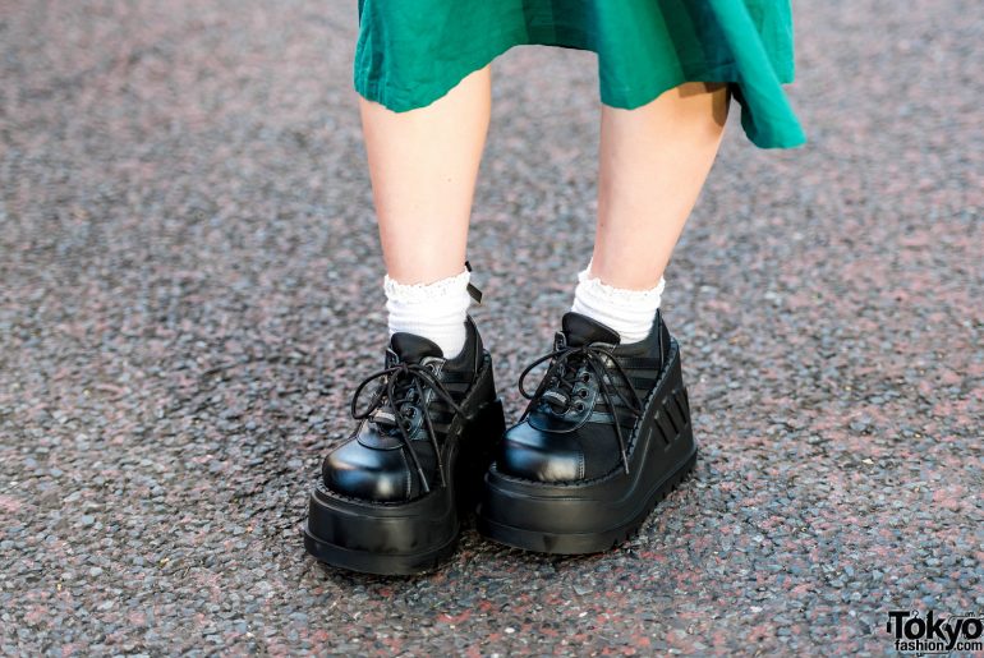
Of pixel (867, 350) and the black platform shoe at (409, 460), the lower depth value goes to the black platform shoe at (409, 460).
Measured from the camera, the closer of the white ruffled ankle sock at (617, 306) and pixel (123, 366) is the white ruffled ankle sock at (617, 306).
Of the pair pixel (306, 314) and pixel (564, 460), the one farther out is pixel (306, 314).
The white ruffled ankle sock at (617, 306) lies at a distance from the black platform shoe at (409, 460) of about 0.2 m.
